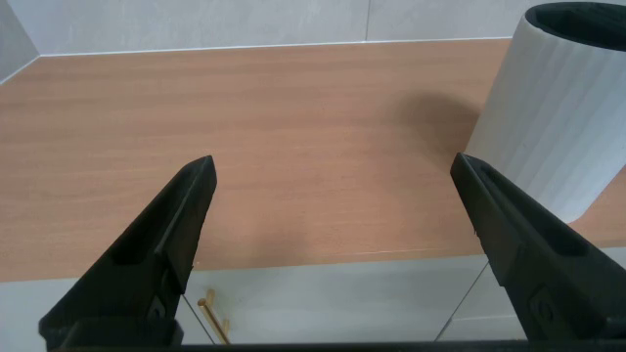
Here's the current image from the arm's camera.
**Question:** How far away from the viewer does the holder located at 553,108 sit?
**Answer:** Approximately 11.4 inches

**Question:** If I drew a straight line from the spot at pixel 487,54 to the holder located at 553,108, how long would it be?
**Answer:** Approximately 19.1 inches

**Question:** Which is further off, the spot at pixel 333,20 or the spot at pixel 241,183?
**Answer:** The spot at pixel 333,20

